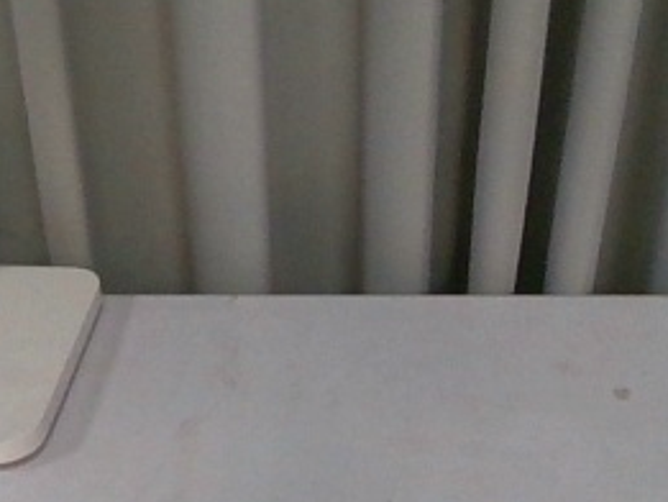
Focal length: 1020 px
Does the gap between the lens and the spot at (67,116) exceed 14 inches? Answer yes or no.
Yes.
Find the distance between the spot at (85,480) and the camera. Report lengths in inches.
Roughly 17.4 inches.
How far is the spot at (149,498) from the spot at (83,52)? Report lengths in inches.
Roughly 10.2 inches.
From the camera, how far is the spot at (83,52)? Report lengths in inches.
Roughly 22.1 inches.
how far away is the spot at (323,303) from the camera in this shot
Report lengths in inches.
Roughly 22.9 inches.
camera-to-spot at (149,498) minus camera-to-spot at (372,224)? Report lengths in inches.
Roughly -6.4 inches.
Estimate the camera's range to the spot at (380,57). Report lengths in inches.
Roughly 21.5 inches.
